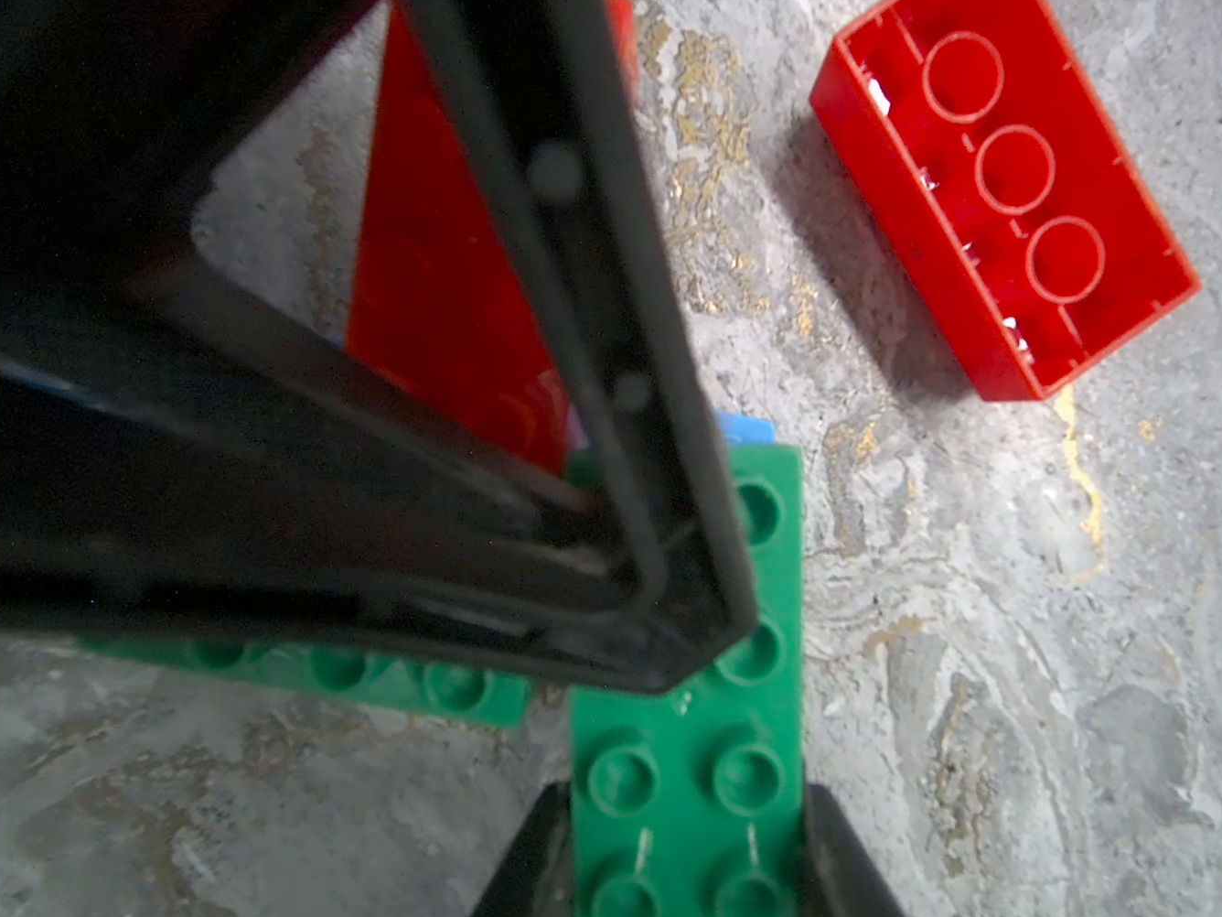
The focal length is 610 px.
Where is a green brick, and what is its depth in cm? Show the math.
Position in the image: (691, 760)
Edges: (571, 696), (800, 695)
Size in pixels = sqrt((800 - 571)^2 + (696 - 695)^2) = 229 px
True size: about 3.0 cm
Distance from the camera = focal length * true size / size in pixels = 610 * 3.0 / 229 = 8.0 cm
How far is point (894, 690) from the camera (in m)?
0.13
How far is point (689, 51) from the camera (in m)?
0.12
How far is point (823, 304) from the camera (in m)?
0.12
